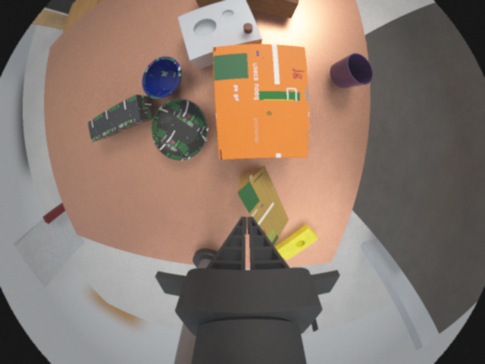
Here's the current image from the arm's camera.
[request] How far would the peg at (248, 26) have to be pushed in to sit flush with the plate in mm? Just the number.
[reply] 14
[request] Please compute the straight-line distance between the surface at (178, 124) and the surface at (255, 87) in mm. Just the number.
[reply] 170
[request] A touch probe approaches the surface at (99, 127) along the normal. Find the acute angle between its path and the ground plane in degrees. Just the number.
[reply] 90
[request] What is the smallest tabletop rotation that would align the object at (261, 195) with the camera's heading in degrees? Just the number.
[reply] 32
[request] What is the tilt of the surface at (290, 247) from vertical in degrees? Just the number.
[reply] 89
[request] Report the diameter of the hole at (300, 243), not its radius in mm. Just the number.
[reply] 25
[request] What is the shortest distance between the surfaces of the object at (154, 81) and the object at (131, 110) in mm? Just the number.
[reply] 10
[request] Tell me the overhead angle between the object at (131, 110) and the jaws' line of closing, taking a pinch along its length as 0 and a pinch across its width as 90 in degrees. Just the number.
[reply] 8
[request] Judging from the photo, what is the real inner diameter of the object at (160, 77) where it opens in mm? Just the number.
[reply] 71
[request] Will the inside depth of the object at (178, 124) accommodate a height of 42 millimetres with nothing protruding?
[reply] no
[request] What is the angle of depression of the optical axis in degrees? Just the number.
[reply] 68
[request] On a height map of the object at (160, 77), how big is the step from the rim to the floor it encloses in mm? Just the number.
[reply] 33
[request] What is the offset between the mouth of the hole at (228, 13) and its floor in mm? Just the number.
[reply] 5
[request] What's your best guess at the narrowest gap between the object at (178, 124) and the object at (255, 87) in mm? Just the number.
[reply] 25
